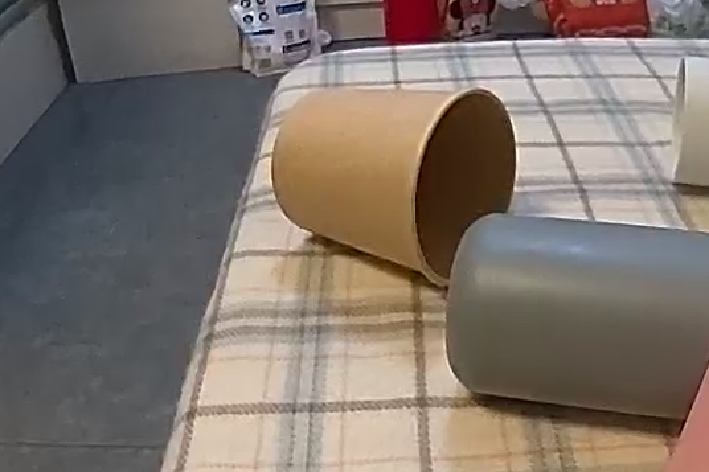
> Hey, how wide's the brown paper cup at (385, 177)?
7.9 centimeters
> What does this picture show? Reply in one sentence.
A brown cup and a smooth grey cylindrical object lie on a plaid-covered surface, with part of a white object at the right and some colourful packages in the background.
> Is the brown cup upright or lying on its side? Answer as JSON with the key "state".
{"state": "lying on its side"}
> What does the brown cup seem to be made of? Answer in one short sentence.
It seems to be made of paper or thin card.
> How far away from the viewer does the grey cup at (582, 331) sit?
26.8 centimeters
